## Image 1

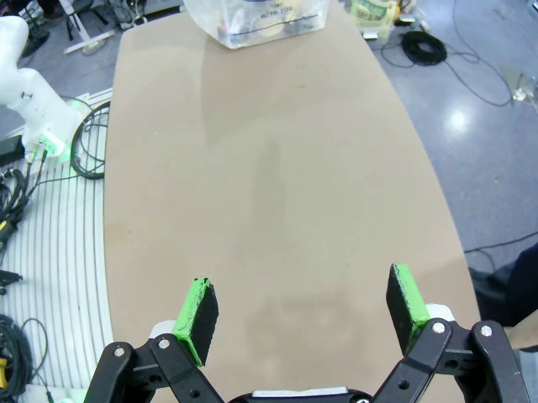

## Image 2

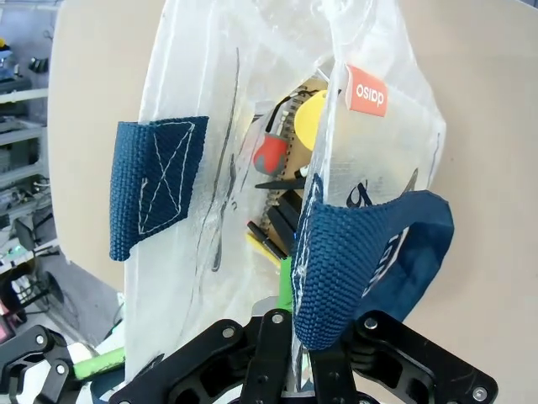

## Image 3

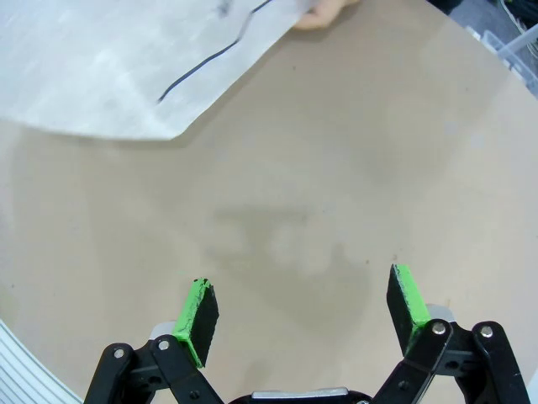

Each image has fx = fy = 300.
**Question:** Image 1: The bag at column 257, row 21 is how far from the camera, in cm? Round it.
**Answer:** The camera is 57 centimetres from the bag at column 257, row 21.

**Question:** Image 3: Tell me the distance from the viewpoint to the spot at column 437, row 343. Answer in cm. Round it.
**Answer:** The camera is 7 centimetres from the spot at column 437, row 343.

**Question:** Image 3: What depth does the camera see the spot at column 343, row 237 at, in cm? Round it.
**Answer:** Somewhere near 25 centimetres.

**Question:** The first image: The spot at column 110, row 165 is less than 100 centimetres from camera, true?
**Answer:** yes

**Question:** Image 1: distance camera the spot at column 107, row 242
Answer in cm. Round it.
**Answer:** Roughly 48 centimetres from the viewpoint.

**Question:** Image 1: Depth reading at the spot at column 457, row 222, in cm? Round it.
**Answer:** Looks like 137 centimetres.

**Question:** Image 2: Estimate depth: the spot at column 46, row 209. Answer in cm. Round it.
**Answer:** Roughly 186 centimetres from the viewpoint.

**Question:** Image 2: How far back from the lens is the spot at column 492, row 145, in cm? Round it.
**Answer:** It's about 26 centimetres away.

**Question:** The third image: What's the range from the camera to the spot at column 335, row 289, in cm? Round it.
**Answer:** That's 25 centimetres.

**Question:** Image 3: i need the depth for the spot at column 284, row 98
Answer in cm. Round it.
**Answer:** That's 26 centimetres.

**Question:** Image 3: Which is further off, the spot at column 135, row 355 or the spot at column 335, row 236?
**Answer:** The spot at column 335, row 236 is farther.

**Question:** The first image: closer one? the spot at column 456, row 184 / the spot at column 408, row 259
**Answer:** The spot at column 408, row 259 is nearer.

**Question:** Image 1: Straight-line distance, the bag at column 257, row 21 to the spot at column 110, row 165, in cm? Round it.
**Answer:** My estimate is 43 centimetres.

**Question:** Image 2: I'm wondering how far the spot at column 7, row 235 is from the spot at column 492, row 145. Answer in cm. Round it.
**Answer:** 259 centimetres or so.

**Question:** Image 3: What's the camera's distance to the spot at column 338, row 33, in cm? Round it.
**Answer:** Maybe 27 centimetres.

